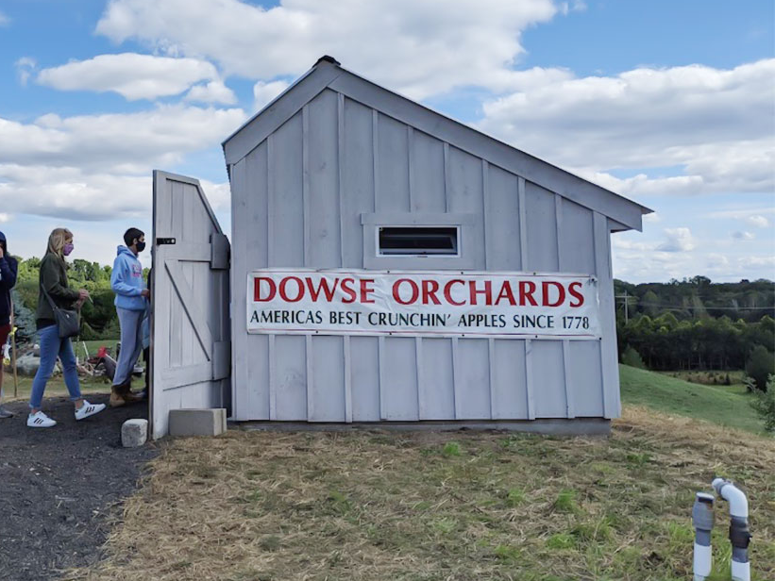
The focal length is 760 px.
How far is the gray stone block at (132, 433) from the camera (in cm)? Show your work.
Opposite edges: (134, 418), (134, 448)
Real span ≈ 26.8 cm
Apparent span = 448 - 418 = 30 px
Distance = focal length * real span / apparent span = 760 * 26.8 / 30 = 678.9 cm
